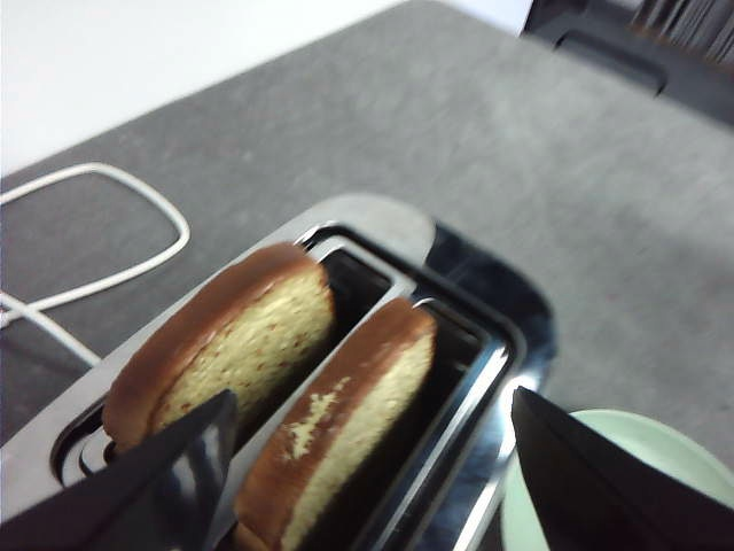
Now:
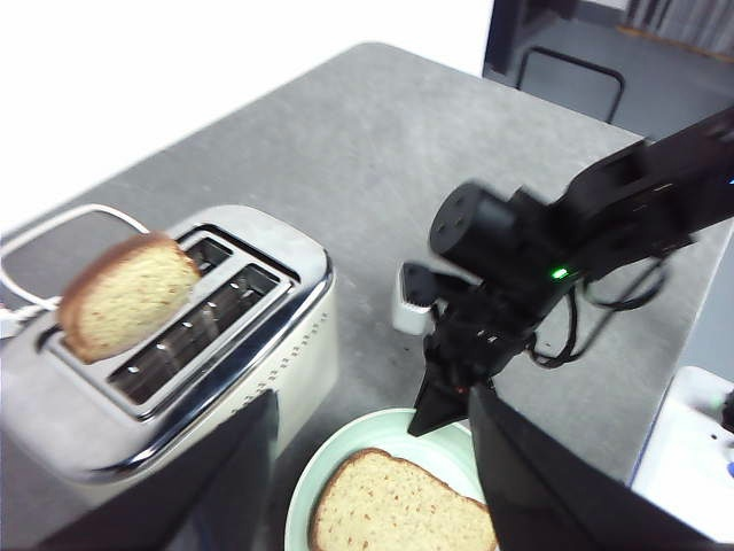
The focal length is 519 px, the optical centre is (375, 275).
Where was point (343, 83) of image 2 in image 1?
[404, 40]
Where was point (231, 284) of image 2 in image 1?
hidden
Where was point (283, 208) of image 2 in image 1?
[351, 193]
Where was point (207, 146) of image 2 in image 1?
[242, 100]
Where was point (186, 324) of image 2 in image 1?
hidden
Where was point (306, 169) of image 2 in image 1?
[374, 143]
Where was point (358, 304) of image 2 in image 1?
hidden
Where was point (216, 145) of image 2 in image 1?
[254, 100]
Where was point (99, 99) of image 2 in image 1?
[111, 16]
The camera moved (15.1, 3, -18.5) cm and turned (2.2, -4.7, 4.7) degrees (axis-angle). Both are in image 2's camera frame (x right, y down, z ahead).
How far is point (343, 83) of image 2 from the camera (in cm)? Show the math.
Match in image 1: (404, 40)
Lens distortion: small
Corrected for the turn = (404, 40) rotated by (-2.2, 4.7, -4.7) degrees = (428, 59)
Disparity in x = 428 − 343 = 85 px
Pixels from centre = 428 − 375 = 53 px
Depth = (focal length × move right − pixels from centre × move ahead) ÷ disparity = (519 × 15.1 − 53 × (-18.5)) ÷ 85 = (7836.9 − (-980.5)) ÷ 85 = 8817.4 ÷ 85 = 103.7 cm
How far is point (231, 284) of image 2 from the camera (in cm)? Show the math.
Match in image 1: hidden, so can't triangulate
Depth ≈ 43.0 cm
